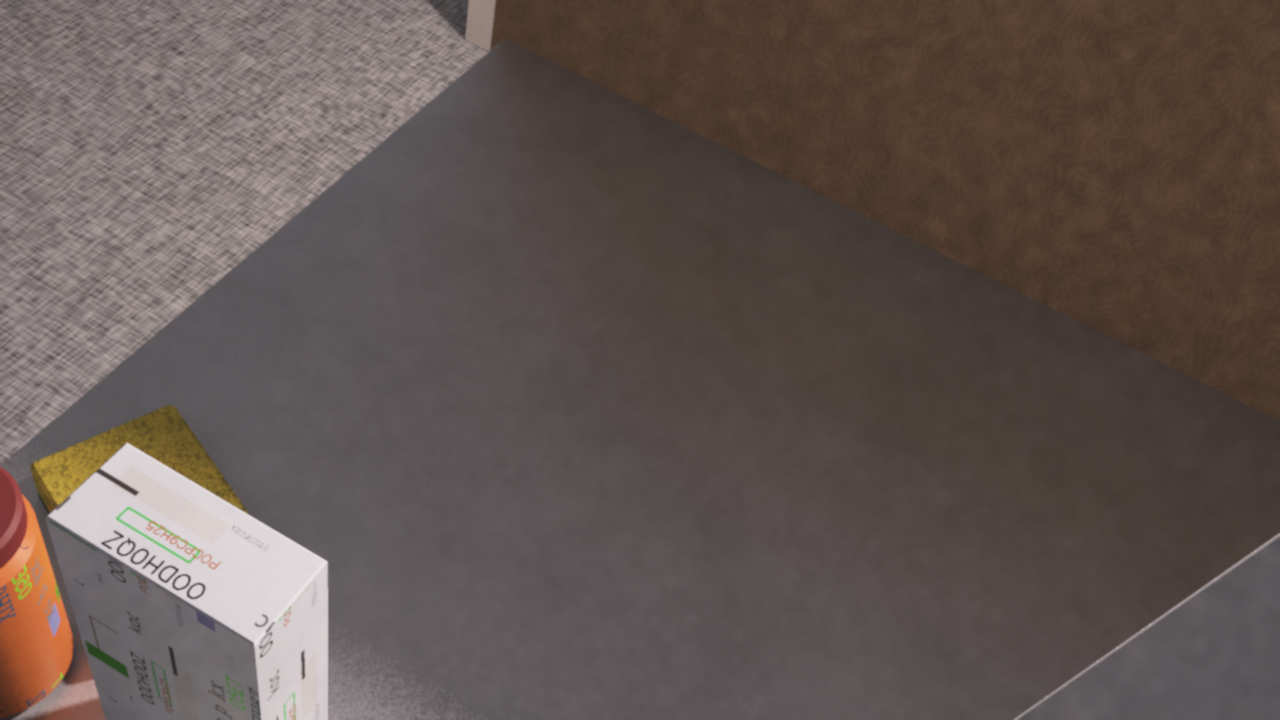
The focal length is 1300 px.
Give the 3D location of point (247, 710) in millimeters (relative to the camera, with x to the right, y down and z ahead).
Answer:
(-140, 125, 462)

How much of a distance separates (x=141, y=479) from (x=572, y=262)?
1.314ft

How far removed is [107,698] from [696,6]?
55.5cm

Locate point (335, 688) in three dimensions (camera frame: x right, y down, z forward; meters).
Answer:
(-0.143, 0.154, 0.608)

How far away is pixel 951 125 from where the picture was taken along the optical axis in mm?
819

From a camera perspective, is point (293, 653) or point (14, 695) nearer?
point (293, 653)

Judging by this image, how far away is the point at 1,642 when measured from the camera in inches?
20.66

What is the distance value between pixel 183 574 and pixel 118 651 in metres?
0.082

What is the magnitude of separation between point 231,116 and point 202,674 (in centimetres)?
192.1

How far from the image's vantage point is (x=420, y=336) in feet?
2.476

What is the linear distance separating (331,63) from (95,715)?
6.370 ft

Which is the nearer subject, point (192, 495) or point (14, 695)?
point (192, 495)

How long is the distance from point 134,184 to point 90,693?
5.435 feet

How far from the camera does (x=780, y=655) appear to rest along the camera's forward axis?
2.171 ft

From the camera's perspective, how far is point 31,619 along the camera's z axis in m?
0.532

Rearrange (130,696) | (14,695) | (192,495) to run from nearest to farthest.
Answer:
1. (192,495)
2. (130,696)
3. (14,695)

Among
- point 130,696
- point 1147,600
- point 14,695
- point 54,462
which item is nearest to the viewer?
point 130,696

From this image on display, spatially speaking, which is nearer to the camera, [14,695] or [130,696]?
[130,696]

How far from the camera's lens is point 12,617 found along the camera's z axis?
0.519m

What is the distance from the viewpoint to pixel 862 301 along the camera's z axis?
0.840 meters

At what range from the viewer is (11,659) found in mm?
537

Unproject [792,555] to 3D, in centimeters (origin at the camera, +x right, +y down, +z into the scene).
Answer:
(8.3, 10.6, 70.3)

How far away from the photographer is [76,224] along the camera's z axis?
2006mm
